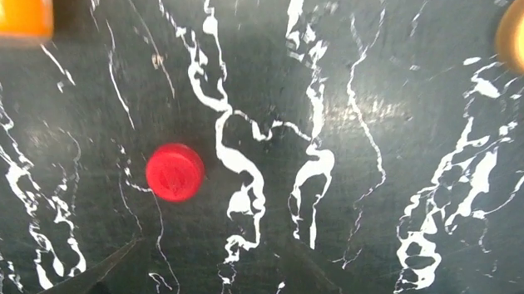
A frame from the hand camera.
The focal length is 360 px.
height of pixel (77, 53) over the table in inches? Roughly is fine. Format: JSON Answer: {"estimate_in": 0}
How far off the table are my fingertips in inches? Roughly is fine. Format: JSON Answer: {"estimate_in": 3}
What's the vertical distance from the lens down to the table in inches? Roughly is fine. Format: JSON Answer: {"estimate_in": 8}
